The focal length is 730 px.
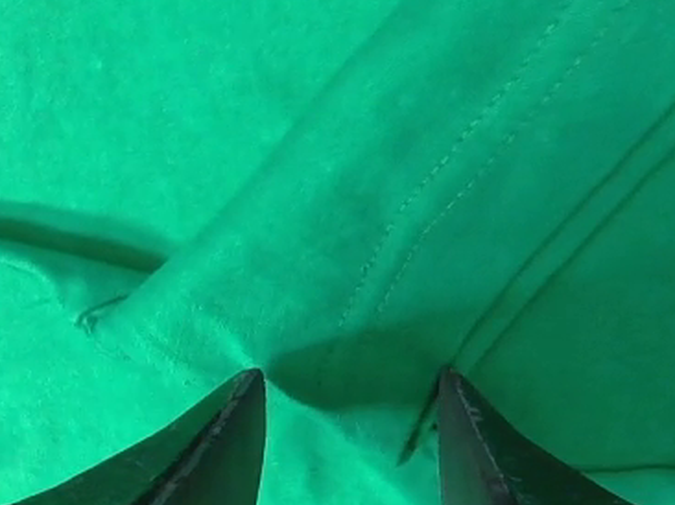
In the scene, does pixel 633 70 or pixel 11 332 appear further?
pixel 11 332

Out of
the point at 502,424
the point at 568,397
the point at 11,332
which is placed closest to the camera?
the point at 502,424

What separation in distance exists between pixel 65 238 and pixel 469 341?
11.1 centimetres

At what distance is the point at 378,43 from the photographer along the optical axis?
137 mm

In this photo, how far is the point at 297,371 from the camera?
163mm

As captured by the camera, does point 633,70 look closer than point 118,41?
Yes

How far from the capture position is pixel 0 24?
0.176 meters

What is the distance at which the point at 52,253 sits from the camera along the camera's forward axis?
19.3 centimetres

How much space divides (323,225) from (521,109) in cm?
4.7

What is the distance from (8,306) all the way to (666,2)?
0.620 ft

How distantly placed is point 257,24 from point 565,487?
105 mm

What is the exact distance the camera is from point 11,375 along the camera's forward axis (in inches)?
8.98

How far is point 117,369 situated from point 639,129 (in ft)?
0.493

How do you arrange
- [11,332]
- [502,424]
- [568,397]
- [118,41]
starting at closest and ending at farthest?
[502,424]
[568,397]
[118,41]
[11,332]

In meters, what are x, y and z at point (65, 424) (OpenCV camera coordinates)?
(-0.084, 0.054, 0.226)

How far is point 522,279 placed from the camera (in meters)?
0.139

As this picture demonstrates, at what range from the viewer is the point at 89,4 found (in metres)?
0.163

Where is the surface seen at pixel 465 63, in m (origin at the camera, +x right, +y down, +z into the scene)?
(0.023, -0.033, 0.130)

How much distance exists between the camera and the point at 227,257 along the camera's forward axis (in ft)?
0.535

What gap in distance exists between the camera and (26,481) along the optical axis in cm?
24.4

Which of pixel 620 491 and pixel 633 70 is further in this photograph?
pixel 620 491

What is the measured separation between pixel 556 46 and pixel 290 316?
0.077 meters

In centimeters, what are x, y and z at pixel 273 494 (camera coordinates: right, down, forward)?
(-1.7, 6.5, 19.1)
